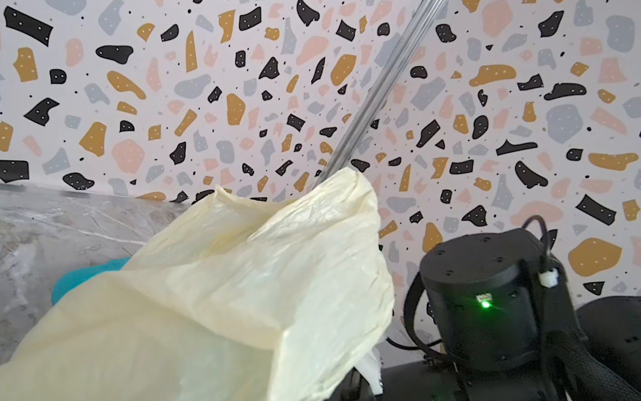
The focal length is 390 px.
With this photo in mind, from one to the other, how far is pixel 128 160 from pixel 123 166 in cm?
1.4

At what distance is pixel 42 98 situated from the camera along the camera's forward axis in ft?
1.605

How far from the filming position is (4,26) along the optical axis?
42.4cm

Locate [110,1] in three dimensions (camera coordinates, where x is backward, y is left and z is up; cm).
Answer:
(-49.0, 27.8, 24.3)

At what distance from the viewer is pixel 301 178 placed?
3.142ft

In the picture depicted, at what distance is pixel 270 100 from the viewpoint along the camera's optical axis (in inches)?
30.01

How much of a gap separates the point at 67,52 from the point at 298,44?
39.2 centimetres

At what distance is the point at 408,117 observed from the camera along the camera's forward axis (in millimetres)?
913

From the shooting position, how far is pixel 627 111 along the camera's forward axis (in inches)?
28.54

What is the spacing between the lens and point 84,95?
52.5 centimetres

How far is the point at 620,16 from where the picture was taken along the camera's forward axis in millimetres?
741

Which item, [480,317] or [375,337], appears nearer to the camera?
[375,337]

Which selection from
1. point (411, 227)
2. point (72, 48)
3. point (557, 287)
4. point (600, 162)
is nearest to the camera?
point (557, 287)

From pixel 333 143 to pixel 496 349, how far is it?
753mm

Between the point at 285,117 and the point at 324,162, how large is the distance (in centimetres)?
19.8

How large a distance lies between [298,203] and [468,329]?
0.152 meters

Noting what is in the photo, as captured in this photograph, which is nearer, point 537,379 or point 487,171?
point 537,379

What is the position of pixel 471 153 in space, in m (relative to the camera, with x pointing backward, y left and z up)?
(-0.842, -0.287, 0.082)

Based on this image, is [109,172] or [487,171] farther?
[487,171]

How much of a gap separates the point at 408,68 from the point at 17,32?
2.428 ft

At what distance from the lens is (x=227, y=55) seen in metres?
0.648

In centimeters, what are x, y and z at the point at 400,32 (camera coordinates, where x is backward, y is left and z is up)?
(-89.1, -15.7, 32.7)

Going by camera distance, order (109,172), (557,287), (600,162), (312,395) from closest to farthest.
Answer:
1. (312,395)
2. (557,287)
3. (109,172)
4. (600,162)
